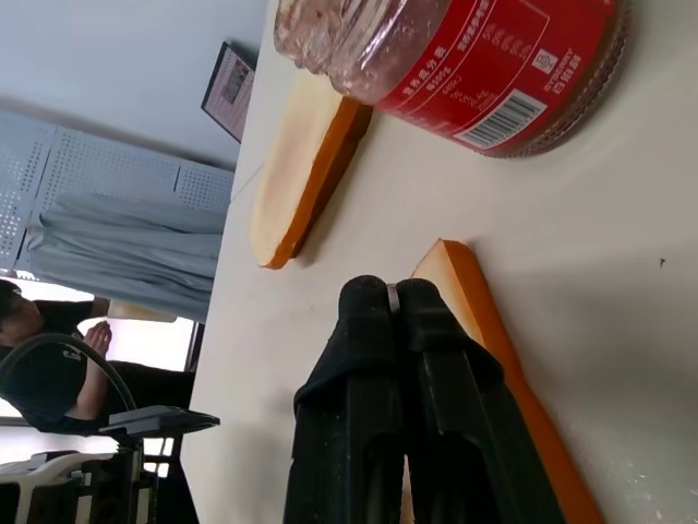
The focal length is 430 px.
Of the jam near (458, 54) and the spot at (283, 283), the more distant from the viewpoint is the spot at (283, 283).
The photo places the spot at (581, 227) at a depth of eleven centimetres.
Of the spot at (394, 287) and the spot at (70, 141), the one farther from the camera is the spot at (70, 141).
